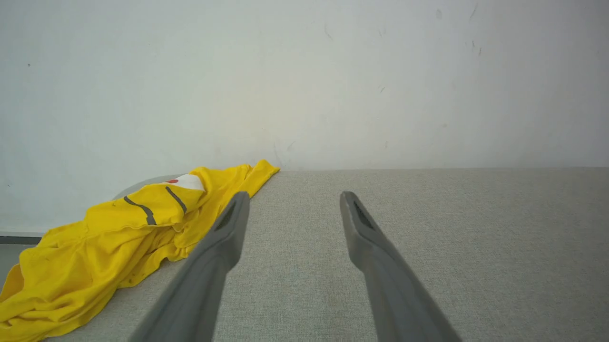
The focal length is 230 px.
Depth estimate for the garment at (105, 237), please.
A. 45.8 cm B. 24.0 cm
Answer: B
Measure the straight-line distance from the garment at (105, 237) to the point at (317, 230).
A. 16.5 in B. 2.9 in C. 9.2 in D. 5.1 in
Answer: C
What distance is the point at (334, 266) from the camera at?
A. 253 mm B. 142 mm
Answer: A
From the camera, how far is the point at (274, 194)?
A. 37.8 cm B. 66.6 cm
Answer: A
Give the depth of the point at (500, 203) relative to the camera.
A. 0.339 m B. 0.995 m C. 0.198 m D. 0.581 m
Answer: A
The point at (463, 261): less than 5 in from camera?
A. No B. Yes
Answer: A
